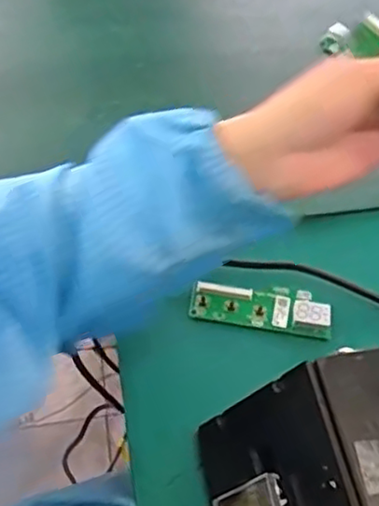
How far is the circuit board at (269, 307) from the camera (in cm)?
45.5
